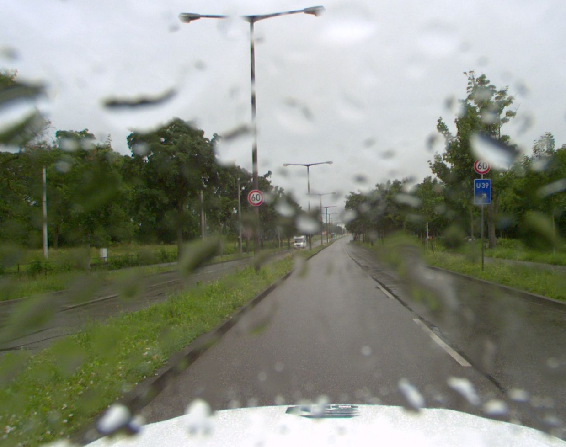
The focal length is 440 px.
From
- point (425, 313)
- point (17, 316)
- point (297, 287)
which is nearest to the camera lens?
point (425, 313)

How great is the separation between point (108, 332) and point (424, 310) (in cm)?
581

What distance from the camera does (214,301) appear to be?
9.24m

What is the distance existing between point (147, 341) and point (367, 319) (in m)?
3.95

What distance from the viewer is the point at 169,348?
5473 millimetres

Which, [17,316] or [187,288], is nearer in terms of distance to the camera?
[187,288]

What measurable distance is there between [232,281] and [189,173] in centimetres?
1795

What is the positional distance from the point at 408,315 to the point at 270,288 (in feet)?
17.2

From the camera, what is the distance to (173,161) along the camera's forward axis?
28.8 m

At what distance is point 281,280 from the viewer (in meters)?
16.0

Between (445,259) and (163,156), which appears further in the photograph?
(163,156)

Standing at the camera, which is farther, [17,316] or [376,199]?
[376,199]

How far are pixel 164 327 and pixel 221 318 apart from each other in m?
0.96

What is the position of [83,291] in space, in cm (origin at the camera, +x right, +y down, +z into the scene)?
(-841, 291, 1956)

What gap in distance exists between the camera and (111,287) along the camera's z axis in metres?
22.4

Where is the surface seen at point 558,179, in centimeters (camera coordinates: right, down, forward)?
(1519, -235, 2333)

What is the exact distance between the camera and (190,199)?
125 ft

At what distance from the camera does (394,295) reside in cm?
1117

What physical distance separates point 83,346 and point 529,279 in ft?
38.7

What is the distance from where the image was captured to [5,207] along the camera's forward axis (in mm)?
42535

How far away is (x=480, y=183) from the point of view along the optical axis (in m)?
15.8

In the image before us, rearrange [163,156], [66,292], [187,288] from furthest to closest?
[163,156]
[66,292]
[187,288]

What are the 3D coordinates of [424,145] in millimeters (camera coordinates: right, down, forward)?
(5347, -2877, 16320)
